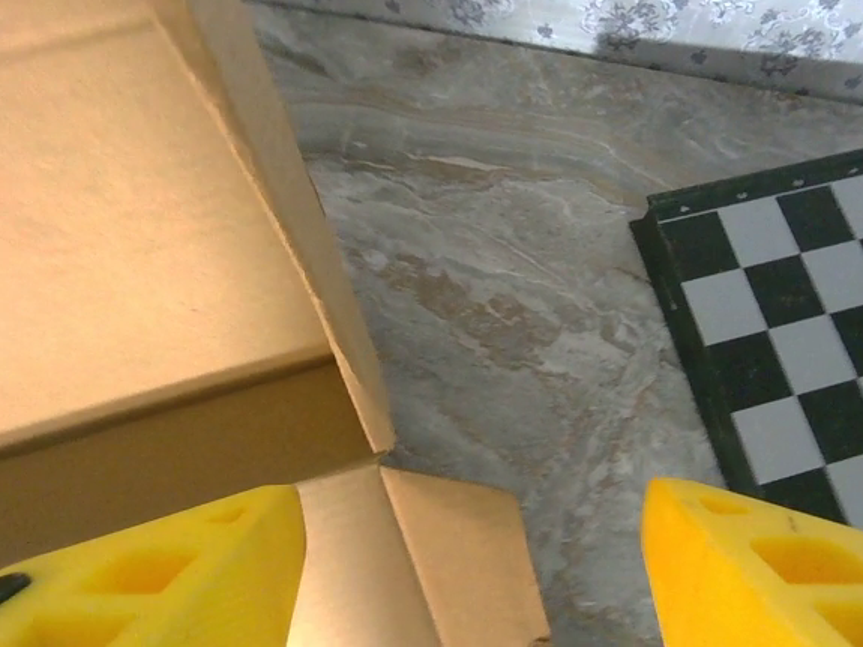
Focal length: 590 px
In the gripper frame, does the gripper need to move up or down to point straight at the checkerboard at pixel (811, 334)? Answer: down
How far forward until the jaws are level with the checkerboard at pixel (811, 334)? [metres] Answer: 0.23
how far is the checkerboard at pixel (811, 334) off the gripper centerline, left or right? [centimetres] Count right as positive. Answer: 20
